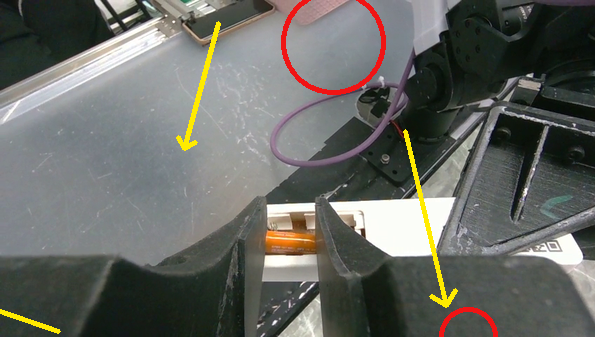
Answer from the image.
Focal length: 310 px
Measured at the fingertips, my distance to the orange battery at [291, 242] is 19 millimetres.
